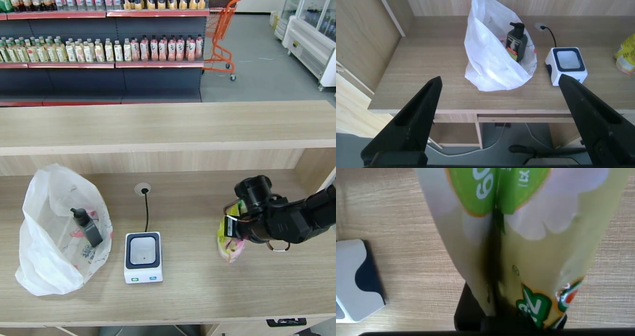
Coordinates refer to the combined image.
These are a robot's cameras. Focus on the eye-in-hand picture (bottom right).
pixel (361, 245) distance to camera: 0.193 m.
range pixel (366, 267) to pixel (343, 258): 0.026 m.
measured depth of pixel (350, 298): 0.184 m.
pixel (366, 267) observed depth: 0.199 m.
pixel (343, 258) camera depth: 0.178 m.
